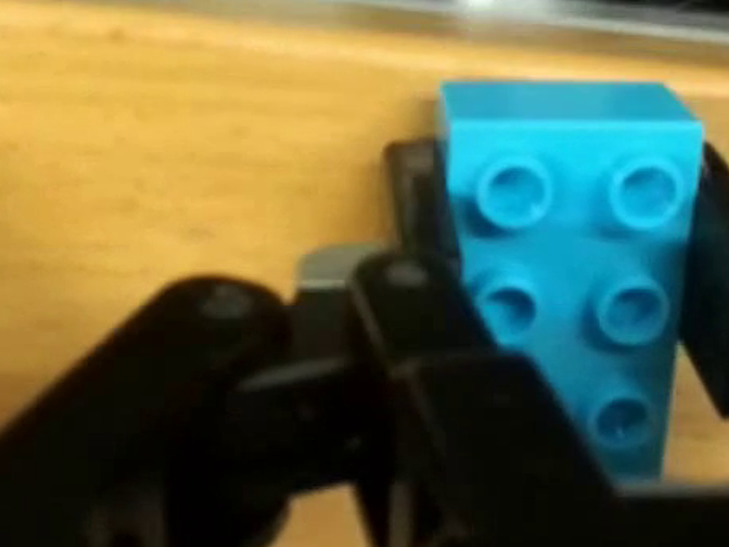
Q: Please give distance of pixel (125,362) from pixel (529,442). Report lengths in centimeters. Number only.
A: 3.9
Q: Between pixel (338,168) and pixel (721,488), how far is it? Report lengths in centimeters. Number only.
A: 7.4
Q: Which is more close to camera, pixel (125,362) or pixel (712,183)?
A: pixel (125,362)
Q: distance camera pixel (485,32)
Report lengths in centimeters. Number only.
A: 16.4
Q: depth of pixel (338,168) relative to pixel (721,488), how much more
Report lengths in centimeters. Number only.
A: 5.8
